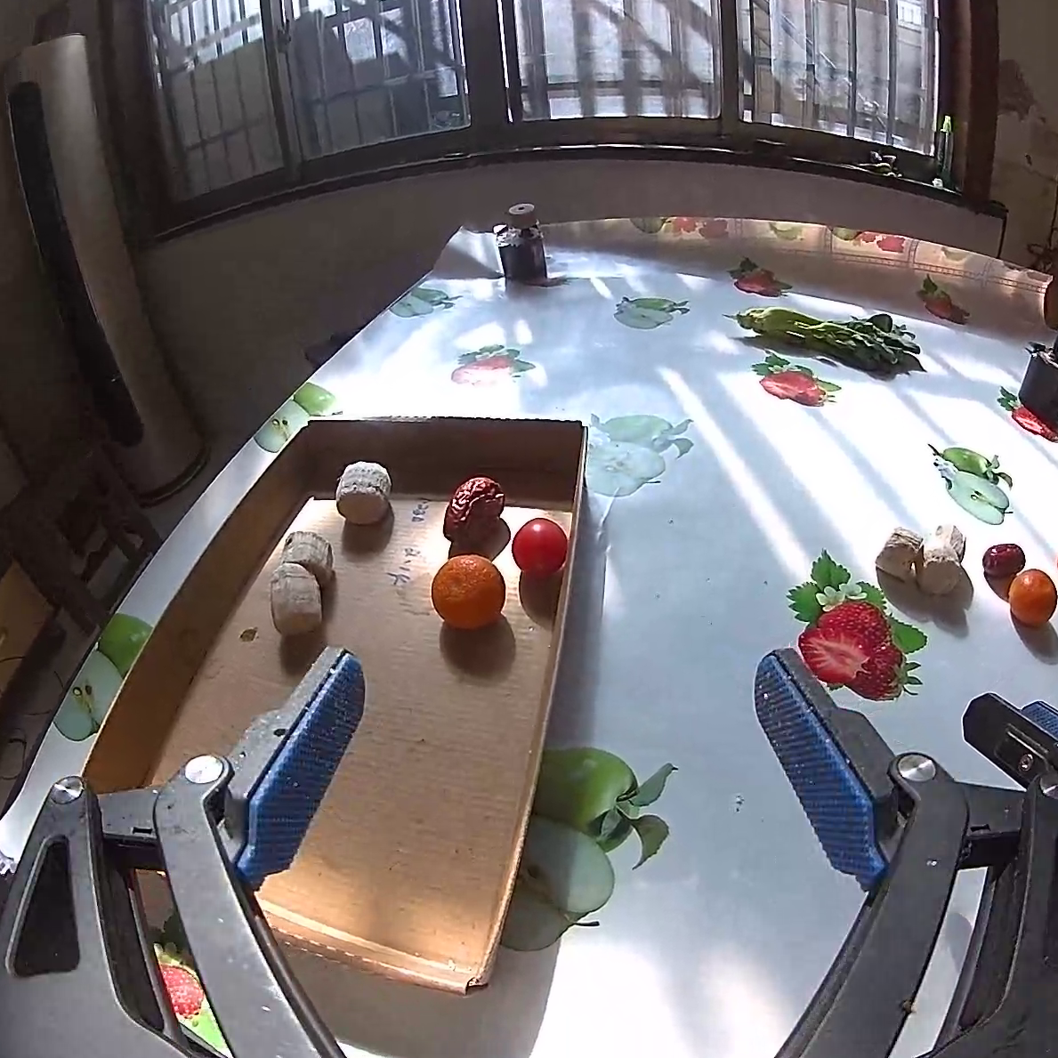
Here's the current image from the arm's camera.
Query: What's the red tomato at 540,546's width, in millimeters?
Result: I'd estimate 28 mm.
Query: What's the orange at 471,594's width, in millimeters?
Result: I'd estimate 35 mm.
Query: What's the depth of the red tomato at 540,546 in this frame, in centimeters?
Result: Looks like 27.7 cm.
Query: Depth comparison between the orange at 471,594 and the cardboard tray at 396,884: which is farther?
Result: It would be the orange.
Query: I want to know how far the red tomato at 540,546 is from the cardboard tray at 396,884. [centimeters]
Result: Roughly 17.5 cm.
